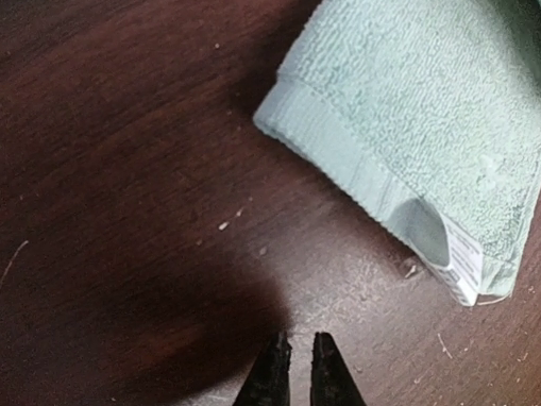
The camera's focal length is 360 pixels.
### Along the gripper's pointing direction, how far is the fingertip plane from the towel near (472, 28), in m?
roughly 0.073 metres

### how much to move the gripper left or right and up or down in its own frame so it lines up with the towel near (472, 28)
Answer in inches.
right by 2.7 inches, up by 3.3 inches

